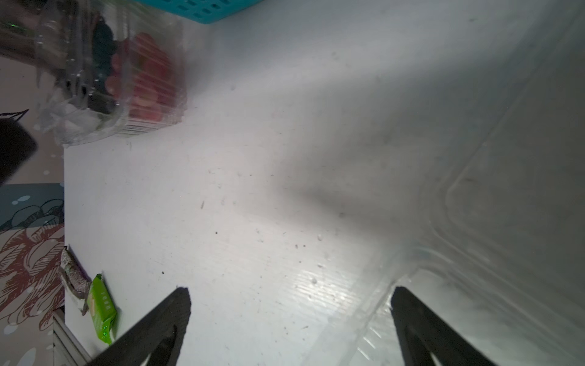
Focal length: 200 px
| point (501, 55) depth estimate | 93 mm. |
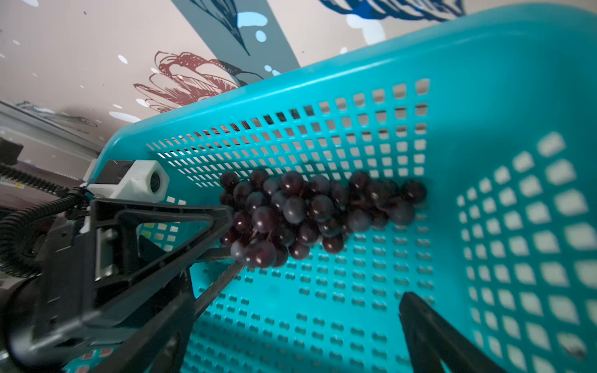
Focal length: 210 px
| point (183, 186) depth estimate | 262 mm. |
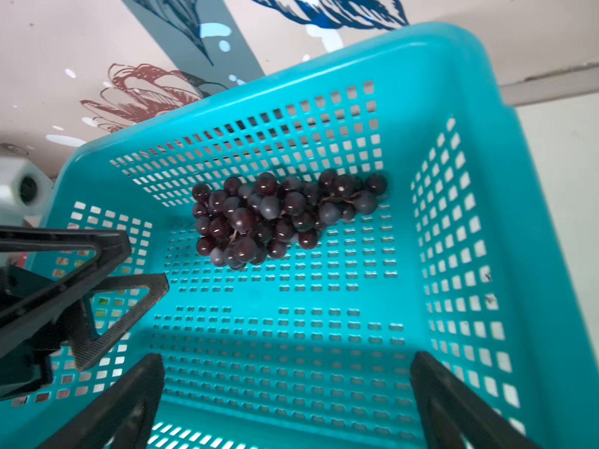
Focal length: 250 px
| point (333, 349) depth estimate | 203 mm. |
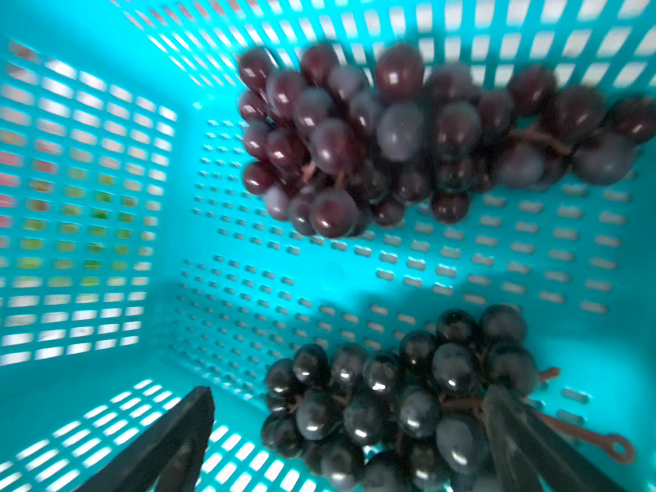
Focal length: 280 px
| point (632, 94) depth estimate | 101 mm. |
